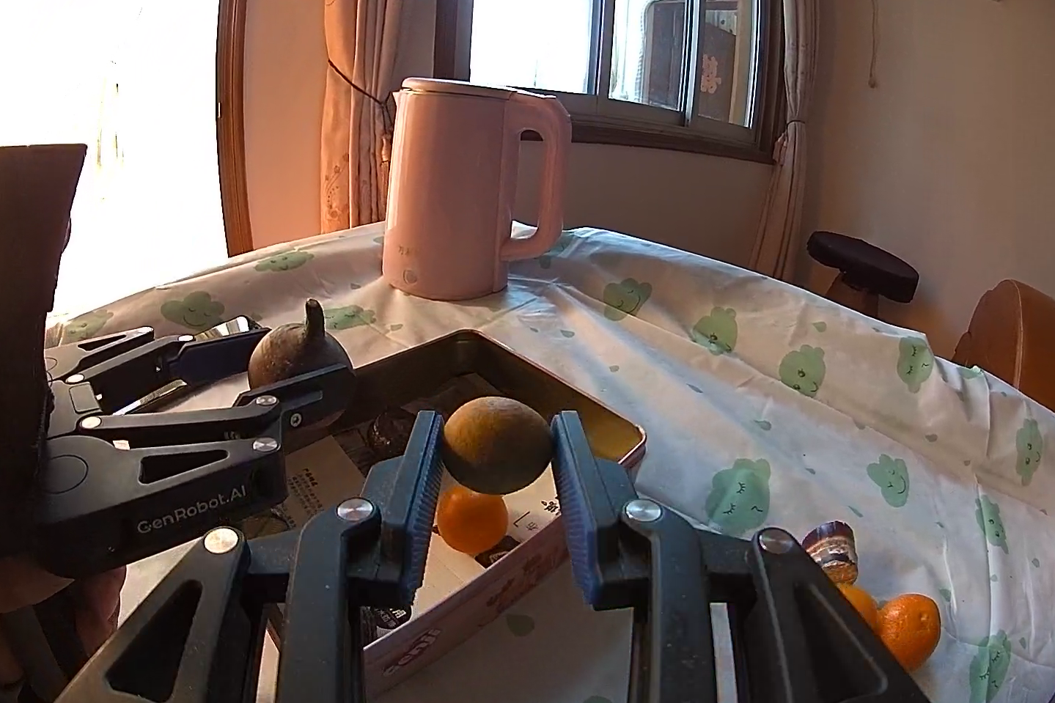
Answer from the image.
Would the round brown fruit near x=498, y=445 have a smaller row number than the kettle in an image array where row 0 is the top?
no
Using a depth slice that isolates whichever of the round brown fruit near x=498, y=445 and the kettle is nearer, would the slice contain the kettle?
no
